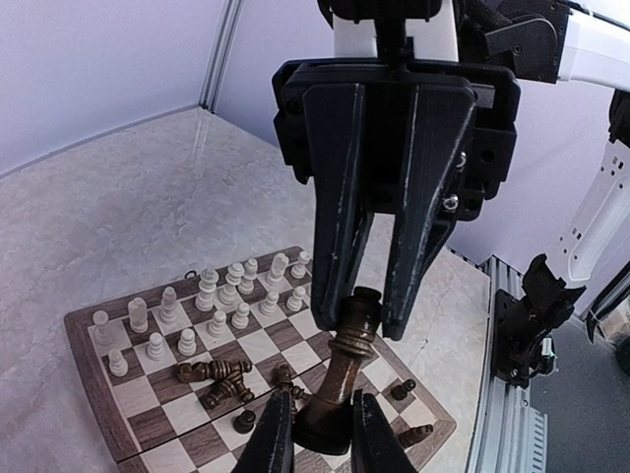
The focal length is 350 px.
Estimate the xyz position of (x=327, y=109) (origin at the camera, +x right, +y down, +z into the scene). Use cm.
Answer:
(0.4, -4.1, 10.8)

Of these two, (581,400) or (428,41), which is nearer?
(428,41)

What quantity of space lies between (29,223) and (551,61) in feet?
1.772

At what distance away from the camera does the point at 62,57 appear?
0.384 metres

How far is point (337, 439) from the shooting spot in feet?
0.268

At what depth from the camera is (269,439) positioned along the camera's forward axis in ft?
0.226

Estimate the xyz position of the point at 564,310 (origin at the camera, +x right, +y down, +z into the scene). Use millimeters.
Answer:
(334, 99, 379)

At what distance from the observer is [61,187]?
394 mm

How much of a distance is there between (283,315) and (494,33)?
0.305 m

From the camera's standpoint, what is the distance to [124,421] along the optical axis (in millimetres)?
212

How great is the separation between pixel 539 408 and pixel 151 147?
0.740 m

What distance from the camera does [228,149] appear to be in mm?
615

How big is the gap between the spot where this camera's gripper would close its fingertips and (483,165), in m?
0.105

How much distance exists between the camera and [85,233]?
0.359 m

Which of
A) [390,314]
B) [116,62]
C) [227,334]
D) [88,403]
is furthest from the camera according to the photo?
[116,62]

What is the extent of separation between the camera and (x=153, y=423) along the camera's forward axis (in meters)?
0.221

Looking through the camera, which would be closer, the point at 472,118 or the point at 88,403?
the point at 472,118

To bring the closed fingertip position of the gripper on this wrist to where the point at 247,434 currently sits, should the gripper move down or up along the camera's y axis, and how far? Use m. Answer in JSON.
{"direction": "down", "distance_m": 0.106}

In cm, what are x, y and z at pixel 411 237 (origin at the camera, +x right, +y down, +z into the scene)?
(2.5, 0.0, 8.7)

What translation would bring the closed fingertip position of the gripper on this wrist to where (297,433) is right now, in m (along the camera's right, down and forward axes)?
(-0.006, 0.002, -0.010)

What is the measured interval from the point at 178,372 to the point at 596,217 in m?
0.478

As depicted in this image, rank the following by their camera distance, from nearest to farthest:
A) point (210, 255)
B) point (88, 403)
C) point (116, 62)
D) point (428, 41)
point (428, 41) < point (88, 403) < point (210, 255) < point (116, 62)

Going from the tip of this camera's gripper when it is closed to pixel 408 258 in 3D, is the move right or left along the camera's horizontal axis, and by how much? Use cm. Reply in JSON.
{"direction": "right", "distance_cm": 2.2}

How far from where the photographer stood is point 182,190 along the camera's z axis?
48.3cm

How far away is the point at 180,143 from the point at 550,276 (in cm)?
62.8

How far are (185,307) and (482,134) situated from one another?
0.294 m

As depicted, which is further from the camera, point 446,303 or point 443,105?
point 446,303
